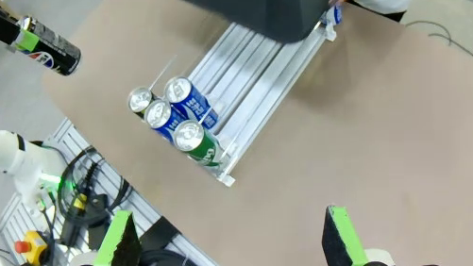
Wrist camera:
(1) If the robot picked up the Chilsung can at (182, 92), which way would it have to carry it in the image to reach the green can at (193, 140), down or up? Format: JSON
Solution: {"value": "down"}
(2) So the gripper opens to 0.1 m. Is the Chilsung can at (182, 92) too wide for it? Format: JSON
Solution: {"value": false}
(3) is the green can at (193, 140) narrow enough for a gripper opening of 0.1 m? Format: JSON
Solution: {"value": true}
